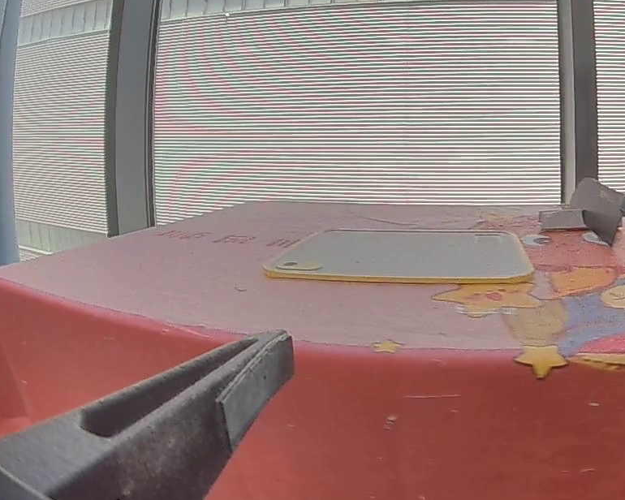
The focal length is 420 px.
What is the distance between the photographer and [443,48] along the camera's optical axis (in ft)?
3.49

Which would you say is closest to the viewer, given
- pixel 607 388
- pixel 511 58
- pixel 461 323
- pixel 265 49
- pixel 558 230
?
pixel 607 388

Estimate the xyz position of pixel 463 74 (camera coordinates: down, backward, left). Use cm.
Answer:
(-48.5, -105.9, -40.2)

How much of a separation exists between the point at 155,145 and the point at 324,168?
0.68m

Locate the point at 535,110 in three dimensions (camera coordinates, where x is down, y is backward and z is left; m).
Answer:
(-0.369, -1.002, -0.596)

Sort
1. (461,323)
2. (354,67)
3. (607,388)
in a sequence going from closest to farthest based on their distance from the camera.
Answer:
1. (607,388)
2. (461,323)
3. (354,67)

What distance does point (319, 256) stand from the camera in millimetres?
468

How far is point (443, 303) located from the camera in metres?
0.32

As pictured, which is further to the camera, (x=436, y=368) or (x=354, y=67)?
(x=354, y=67)

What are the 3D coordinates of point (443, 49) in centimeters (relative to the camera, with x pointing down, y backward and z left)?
(-55.9, -106.4, -34.6)

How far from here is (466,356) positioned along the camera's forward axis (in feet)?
0.78

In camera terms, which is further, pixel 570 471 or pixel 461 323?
pixel 461 323

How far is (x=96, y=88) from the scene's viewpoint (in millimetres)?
1600

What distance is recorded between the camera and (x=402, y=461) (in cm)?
25.5

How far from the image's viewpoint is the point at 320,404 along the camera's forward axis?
270mm

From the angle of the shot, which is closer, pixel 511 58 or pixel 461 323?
pixel 461 323

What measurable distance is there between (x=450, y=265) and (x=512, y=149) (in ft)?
2.71

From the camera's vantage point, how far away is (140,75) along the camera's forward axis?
1.49 meters

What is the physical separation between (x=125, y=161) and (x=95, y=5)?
673mm

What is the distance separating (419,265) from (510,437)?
202 mm

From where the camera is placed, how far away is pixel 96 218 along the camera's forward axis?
1.73 metres

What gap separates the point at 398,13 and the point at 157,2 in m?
0.94

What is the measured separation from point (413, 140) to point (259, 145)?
0.51 m
